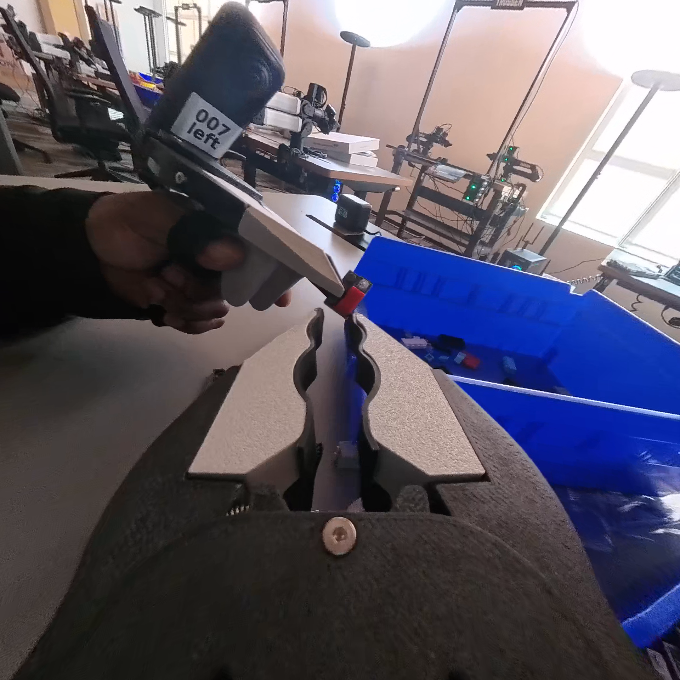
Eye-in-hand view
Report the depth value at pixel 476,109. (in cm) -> 316.6 centimetres
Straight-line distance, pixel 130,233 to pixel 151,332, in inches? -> 4.1 inches
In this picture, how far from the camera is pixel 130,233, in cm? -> 18.2 centimetres
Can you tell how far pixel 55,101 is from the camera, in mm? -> 2181 millimetres
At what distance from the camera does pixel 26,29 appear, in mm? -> 2485 millimetres
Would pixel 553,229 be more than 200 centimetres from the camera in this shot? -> yes
